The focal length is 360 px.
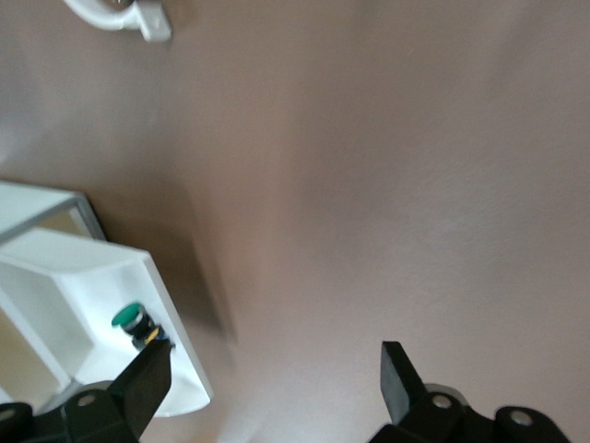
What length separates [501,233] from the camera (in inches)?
10.20

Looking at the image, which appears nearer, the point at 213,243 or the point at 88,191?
the point at 213,243

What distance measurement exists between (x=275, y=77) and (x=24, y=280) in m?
0.464

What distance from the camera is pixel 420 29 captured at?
220mm

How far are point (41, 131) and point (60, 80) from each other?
122 mm

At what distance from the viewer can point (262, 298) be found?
446 mm

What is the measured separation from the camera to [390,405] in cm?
13.5

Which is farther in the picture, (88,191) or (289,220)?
(88,191)

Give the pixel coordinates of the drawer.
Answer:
(84, 278)

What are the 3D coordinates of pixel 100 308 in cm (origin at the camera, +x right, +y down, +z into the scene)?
(-30.1, 12.6, 53.9)

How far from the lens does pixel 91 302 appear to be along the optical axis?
540mm

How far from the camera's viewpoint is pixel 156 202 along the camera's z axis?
45.2cm

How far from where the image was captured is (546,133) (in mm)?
215

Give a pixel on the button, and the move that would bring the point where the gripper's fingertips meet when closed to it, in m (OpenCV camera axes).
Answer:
(130,317), offset (-0.197, 0.051, 0.275)

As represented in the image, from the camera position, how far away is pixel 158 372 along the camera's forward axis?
139mm

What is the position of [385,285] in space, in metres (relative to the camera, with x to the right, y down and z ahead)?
(0.083, 0.057, 0.338)

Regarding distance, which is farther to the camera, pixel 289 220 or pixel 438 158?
pixel 289 220

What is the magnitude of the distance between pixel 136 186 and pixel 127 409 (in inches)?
15.19

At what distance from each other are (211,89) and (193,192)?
0.127m
